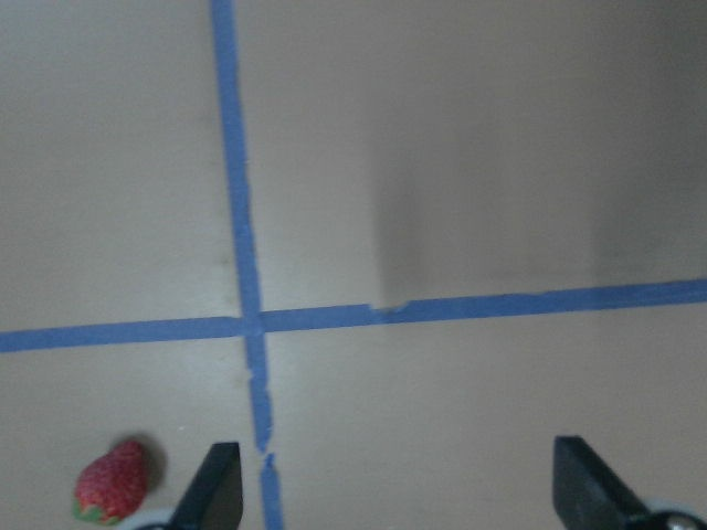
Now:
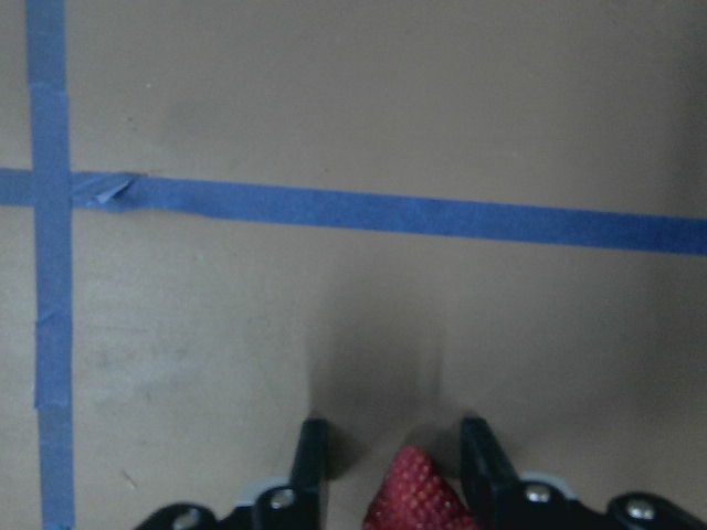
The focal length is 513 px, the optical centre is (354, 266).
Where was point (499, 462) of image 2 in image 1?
on the gripper
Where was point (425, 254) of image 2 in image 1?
out of view
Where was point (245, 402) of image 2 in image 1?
out of view
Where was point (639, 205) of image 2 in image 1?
out of view
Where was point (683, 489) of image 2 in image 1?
out of view
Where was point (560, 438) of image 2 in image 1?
out of view
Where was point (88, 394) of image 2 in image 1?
out of view
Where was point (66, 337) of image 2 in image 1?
out of view
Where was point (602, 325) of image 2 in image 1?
out of view
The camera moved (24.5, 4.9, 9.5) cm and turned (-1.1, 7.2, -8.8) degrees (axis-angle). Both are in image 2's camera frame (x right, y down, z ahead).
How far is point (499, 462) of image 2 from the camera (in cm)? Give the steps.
In image 1: it moves with the camera, so can't triangulate
Depth by eye ≈ 12.9 cm
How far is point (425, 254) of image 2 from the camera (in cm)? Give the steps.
In image 1: out of view, so can't triangulate
Depth by eye ≈ 14.1 cm
